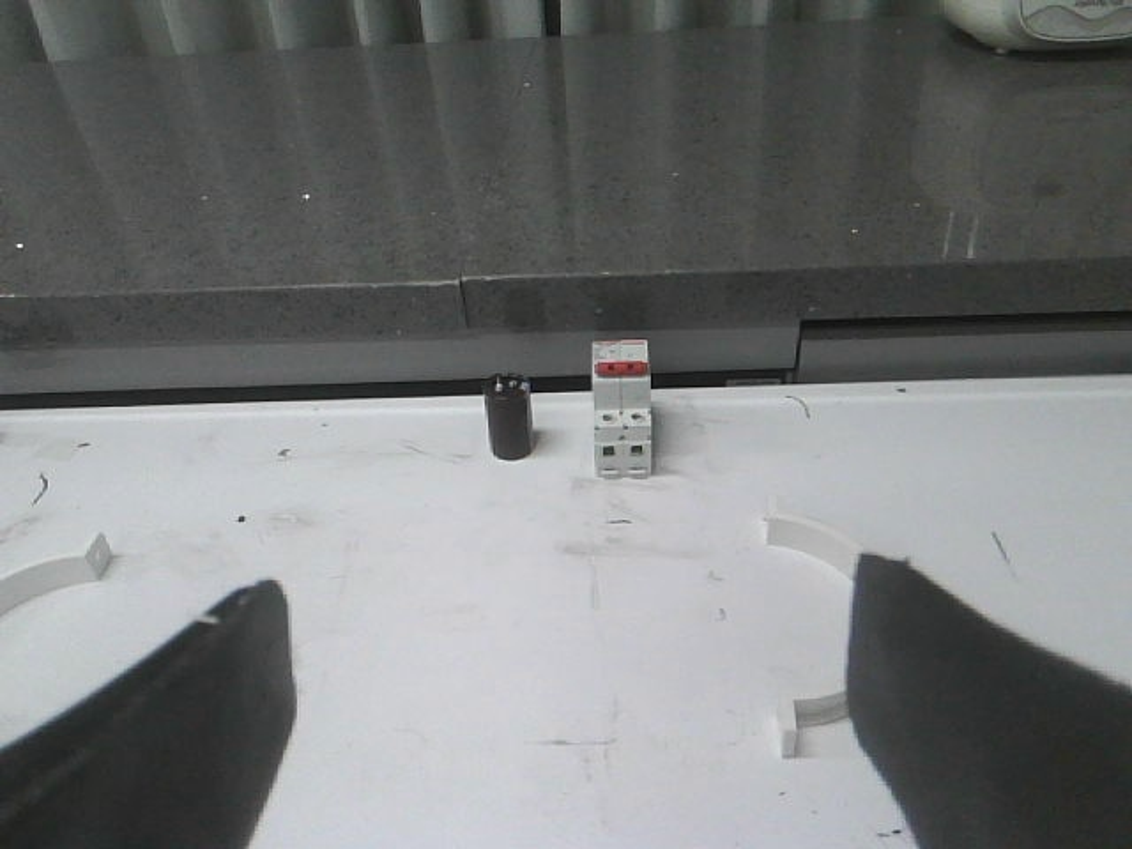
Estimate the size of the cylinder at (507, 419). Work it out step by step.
Physical size ≈ 5.6 cm
Endpoints: (505, 375), (510, 458)
Size in the image = √((510 − 505)² + (458 − 375)²) = 83 px
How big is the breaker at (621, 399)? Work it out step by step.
Physical size ≈ 8.4 cm
Endpoints: (619, 340), (624, 474)
Size in the image = √((624 − 619)² + (474 − 340)²) = 134 px
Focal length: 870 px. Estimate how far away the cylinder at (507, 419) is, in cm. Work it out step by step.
Depth = focal length × physical size ÷ size in the image = 870 × 5.6 ÷ 83 = 58.7 cm
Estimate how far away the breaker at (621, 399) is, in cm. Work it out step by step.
Depth = focal length × physical size ÷ size in the image = 870 × 8.4 ÷ 134 = 54.5 cm
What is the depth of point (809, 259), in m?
0.561
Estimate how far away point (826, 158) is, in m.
0.692
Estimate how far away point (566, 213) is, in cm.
64.4
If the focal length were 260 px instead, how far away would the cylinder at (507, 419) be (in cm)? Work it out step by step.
Depth = focal length × physical size ÷ size in the image = 260 × 5.6 ÷ 83 = 17.5 cm
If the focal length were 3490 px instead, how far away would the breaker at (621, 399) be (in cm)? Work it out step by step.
Depth = focal length × physical size ÷ size in the image = 3490 × 8.4 ÷ 134 = 218.8 cm
